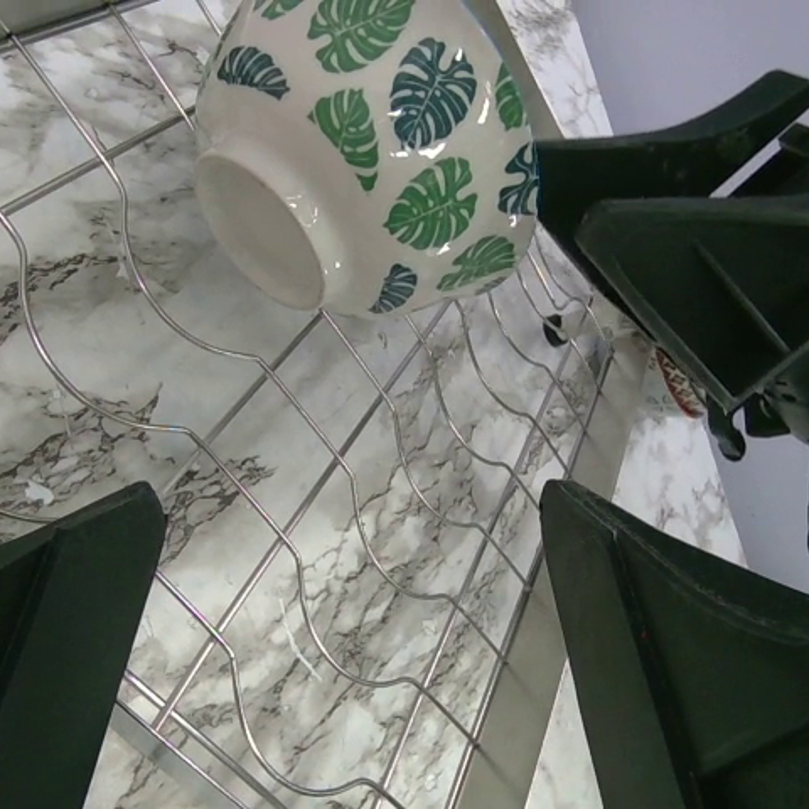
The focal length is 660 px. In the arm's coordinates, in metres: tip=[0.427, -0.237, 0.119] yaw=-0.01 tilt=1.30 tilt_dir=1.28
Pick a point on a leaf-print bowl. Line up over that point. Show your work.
Leaf-print bowl: at (368, 172)
Spot straight below the gripper: (127, 539)
Gap right in the image ~ -0.004 m
Gap up in the image ~ 0.079 m
Image right, in the arm's axes = (cos(yaw), sin(yaw)) = (cos(-0.01), sin(-0.01)) = (1.000, -0.010)
Image up, in the arm's axes = (-sin(yaw), cos(yaw)) = (0.010, 1.000)
Move = gap right * image right + gap up * image up = -0.004 * (1.000, -0.010) + 0.079 * (0.010, 1.000) = (-0.003, 0.079) m
Goal = tip + move = (0.427, -0.237) + (-0.003, 0.079) = (0.424, -0.158) m
Distance to move = sqrt((-0.003)**2 + 0.079**2) = 0.079 m
Lined up before moving (within 0.02 m)? 0.079 >= 0.02, so no
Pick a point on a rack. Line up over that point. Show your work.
Rack: at (342, 467)
Spot straight below the gripper: (127, 539)
Gap right in the image ~ 0.099 m
Gap up in the image ~ 0.041 m
Image right, in the arm's axes = (cos(yaw), sin(yaw)) = (cos(-0.01), sin(-0.01)) = (1.000, -0.010)
Image up, in the arm's axes = (-sin(yaw), cos(yaw)) = (0.010, 1.000)
Move = gap right * image right + gap up * image up = 0.099 * (1.000, -0.010) + 0.041 * (0.010, 1.000) = (0.099, 0.040) m
Goal = tip + move = (0.427, -0.237) + (0.099, 0.040) = (0.526, -0.197) m
Distance to move = sqrt(0.099**2 + 0.040**2) = 0.107 m
Lined up before moving (within 0.02 m)? 0.107 >= 0.02, so no
